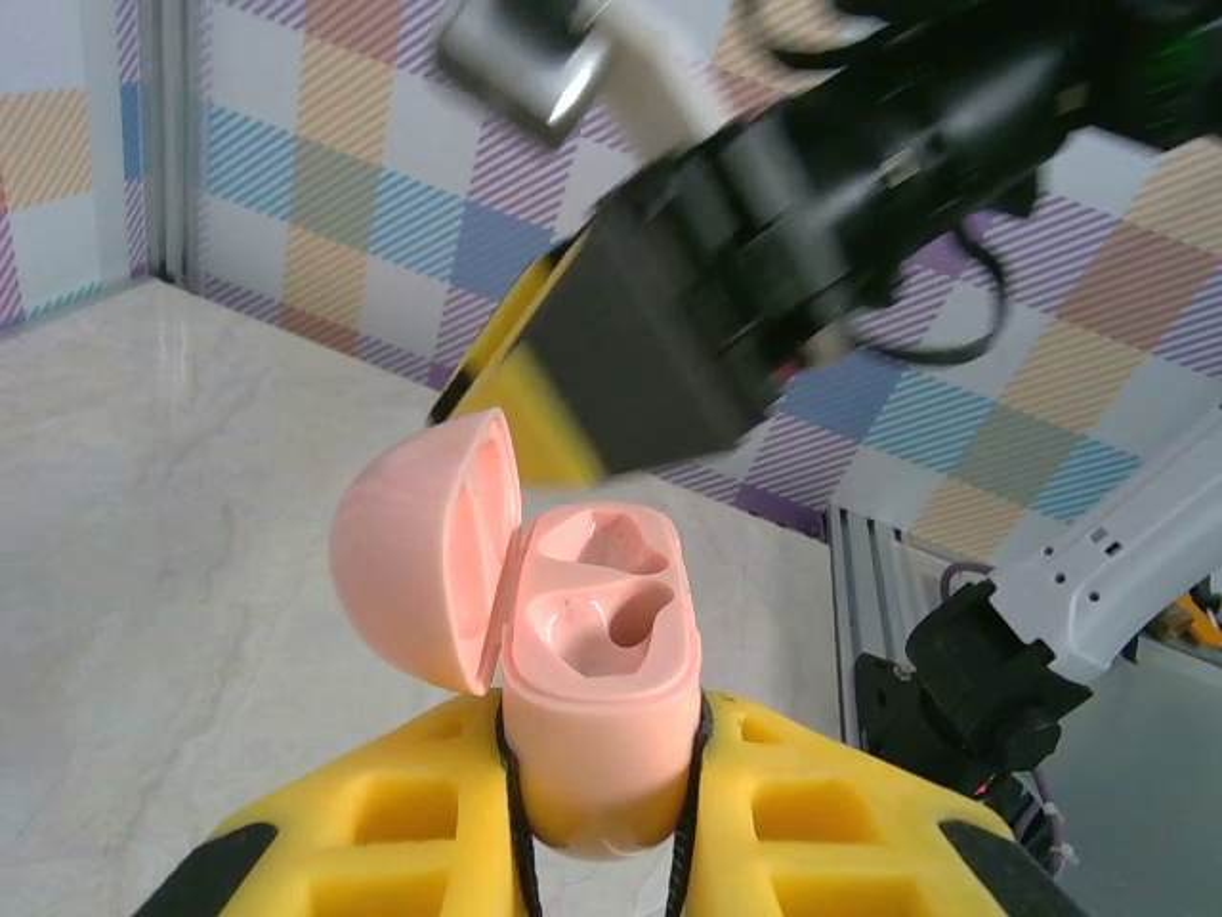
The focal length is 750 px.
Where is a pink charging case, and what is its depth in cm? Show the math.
Position in the image: (579, 597)
Edges: (398, 445), (686, 772)
Apparent span = √((686 − 398)² + (772 − 445)²) = 436 px
Actual span ≈ 4.5 cm
Distance from the camera = focal length × actual span / apparent span = 750 × 4.5 / 436 = 7.7 cm
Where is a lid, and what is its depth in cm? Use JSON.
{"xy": [426, 524], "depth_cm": 7.3}
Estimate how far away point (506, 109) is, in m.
0.187
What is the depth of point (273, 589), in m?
0.474
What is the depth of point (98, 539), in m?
0.463
